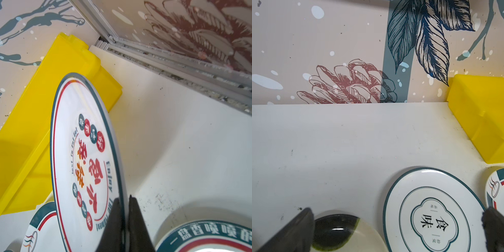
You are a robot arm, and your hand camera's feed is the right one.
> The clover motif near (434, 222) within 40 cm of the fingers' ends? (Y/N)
Y
